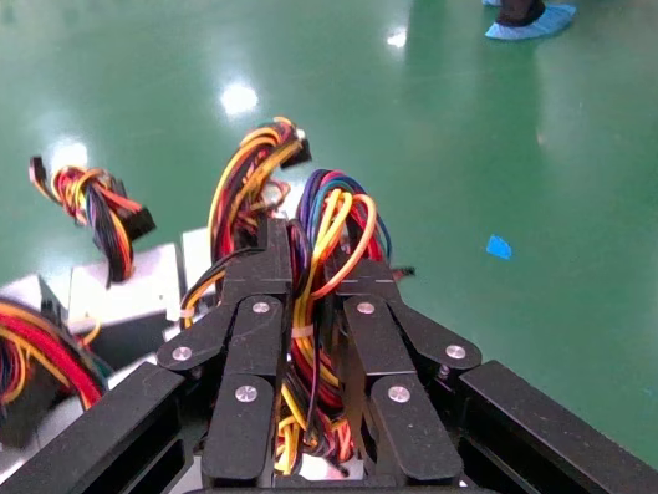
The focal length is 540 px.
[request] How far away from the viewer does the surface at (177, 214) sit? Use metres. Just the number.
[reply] 1.486
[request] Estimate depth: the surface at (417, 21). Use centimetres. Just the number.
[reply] 202.3
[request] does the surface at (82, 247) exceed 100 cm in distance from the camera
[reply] Yes.
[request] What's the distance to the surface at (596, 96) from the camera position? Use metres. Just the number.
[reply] 1.667
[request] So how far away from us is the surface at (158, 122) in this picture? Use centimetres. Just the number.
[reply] 176.3
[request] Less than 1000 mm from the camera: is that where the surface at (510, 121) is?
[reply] No.
